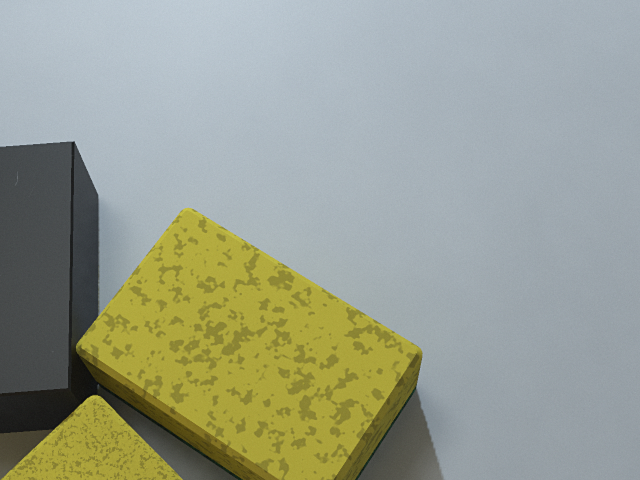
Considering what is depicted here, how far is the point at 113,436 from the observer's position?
1.170 feet

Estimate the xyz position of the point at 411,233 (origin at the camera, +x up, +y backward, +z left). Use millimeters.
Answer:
(2, -425, -34)

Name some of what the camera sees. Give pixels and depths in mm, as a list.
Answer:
- sponge [249, 359]: 365 mm

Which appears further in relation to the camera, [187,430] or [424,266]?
[424,266]

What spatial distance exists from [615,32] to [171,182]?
18.6cm

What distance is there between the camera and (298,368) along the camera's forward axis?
364 millimetres

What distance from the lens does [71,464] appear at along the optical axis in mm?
353

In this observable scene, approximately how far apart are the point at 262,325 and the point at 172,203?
0.083 metres

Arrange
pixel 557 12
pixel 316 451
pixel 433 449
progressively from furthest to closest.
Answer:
pixel 557 12, pixel 433 449, pixel 316 451

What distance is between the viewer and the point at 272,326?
37.0 centimetres

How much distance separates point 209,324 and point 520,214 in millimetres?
129

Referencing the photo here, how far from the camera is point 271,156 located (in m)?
0.439

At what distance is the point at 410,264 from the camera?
0.420 meters

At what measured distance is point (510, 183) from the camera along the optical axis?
432mm

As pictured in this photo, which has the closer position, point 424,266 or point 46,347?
point 46,347

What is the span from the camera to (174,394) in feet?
1.185

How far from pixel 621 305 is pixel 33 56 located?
9.75 inches

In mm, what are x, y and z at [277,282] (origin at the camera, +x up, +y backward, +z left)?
(-14, -376, 14)
